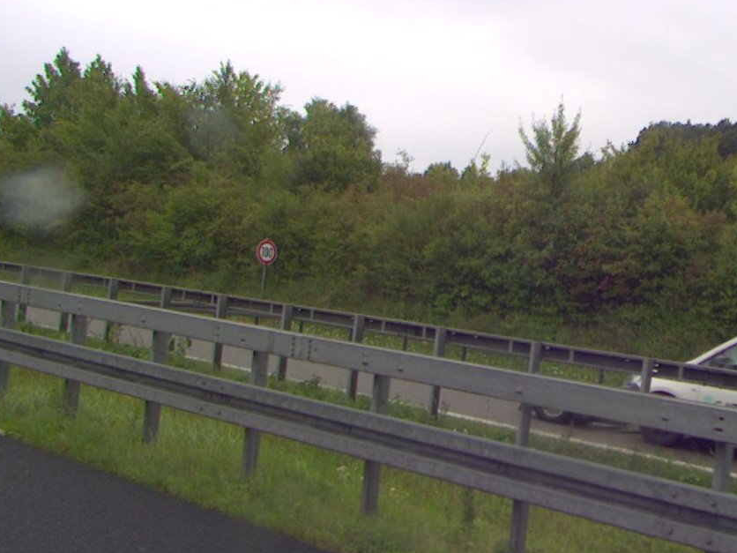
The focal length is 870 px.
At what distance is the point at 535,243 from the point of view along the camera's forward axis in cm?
2549

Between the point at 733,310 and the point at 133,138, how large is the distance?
30.1 m

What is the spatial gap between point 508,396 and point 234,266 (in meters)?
31.1

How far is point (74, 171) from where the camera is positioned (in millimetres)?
43747

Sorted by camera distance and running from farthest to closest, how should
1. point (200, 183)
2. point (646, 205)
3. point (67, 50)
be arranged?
point (67, 50) > point (200, 183) > point (646, 205)

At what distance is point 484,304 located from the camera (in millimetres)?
26513

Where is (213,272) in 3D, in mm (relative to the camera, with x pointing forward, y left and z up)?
(35918, 5750, 94)

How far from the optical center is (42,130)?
4936 cm

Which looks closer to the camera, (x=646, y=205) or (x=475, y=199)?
(x=646, y=205)

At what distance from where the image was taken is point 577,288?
24423mm

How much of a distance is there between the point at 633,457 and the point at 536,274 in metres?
16.9

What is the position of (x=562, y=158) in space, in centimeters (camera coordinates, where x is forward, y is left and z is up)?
(2597, -584, 346)

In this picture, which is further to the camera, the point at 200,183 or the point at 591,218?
the point at 200,183

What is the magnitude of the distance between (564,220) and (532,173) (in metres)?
2.02

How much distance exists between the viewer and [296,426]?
20.9ft

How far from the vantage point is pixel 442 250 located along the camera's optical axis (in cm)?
2792

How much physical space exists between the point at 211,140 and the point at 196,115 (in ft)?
13.1

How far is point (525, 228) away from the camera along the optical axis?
2559 centimetres

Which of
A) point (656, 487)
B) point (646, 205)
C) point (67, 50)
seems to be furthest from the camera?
point (67, 50)

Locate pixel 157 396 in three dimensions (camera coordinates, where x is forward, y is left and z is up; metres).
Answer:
(7.49, 1.64, -0.94)

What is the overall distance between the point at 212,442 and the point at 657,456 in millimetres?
4802

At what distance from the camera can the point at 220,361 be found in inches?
508

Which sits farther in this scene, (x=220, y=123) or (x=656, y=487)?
(x=220, y=123)
